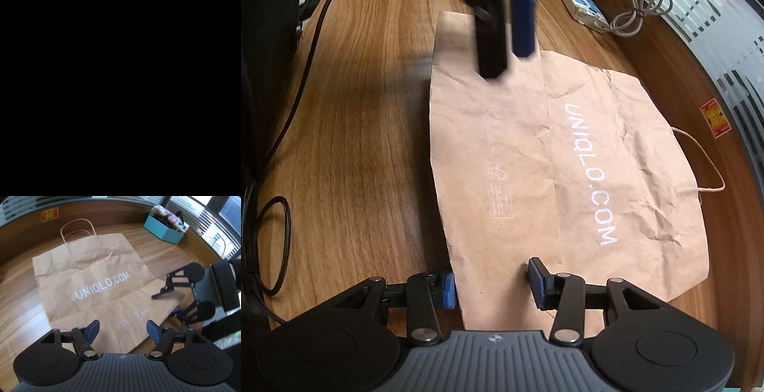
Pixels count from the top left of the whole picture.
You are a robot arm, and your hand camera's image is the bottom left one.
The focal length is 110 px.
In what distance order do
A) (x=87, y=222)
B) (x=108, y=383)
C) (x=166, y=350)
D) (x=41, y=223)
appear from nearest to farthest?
(x=108, y=383)
(x=166, y=350)
(x=41, y=223)
(x=87, y=222)

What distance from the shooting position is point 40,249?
0.269 metres

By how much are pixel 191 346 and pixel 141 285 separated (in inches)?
10.32

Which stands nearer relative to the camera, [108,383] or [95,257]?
[108,383]

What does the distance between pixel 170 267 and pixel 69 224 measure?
0.456m

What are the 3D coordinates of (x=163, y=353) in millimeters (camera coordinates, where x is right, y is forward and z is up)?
(26, 61, -38)

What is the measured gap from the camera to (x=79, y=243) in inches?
11.01

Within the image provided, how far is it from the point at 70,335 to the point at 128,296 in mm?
210

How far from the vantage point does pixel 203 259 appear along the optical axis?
0.612 metres

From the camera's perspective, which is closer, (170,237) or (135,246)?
(135,246)

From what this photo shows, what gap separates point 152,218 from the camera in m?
0.526

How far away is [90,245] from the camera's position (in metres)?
0.295

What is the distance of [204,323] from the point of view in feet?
1.033

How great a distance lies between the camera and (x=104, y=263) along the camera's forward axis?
30.5cm

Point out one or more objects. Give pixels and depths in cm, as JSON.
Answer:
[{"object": "teal box", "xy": [164, 229], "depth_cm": 50.5}, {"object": "brown paper shopping bag", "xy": [96, 274], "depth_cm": 28.0}]

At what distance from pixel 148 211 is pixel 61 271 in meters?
0.690

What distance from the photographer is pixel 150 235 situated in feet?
1.799

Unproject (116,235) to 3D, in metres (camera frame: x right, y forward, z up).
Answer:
(-0.022, 0.371, 0.220)
